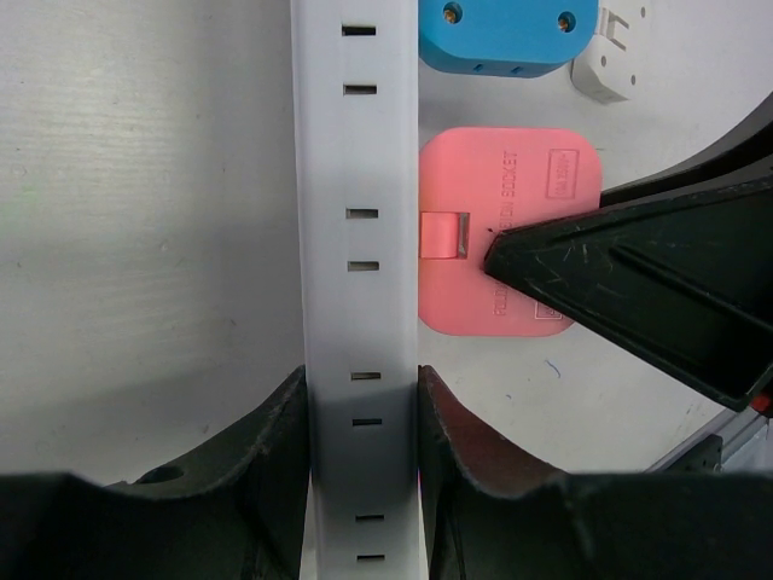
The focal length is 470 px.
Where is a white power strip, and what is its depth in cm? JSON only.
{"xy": [355, 47], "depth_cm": 10.9}
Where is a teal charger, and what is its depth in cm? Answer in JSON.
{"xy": [524, 39], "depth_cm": 13.9}
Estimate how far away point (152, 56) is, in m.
0.14
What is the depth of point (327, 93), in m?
0.11
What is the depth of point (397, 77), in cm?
11.1
